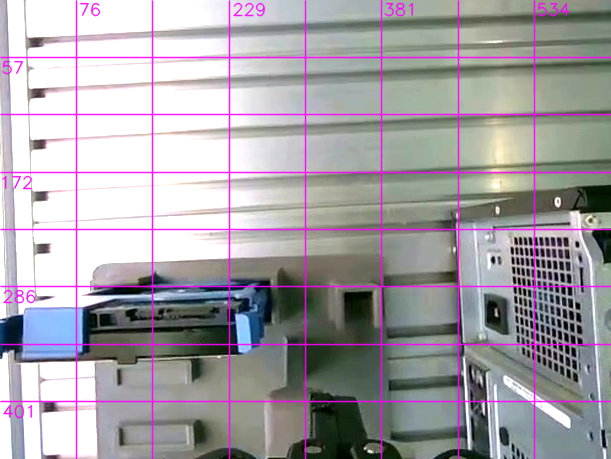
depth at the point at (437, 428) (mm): 370
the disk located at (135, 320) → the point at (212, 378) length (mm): 162
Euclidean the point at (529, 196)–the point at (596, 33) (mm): 222
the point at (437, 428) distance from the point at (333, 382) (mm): 89
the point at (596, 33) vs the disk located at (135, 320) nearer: disk located at (135, 320)
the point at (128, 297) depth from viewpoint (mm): 250
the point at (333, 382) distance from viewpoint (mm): 363
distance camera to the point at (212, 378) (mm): 360
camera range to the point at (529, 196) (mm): 249
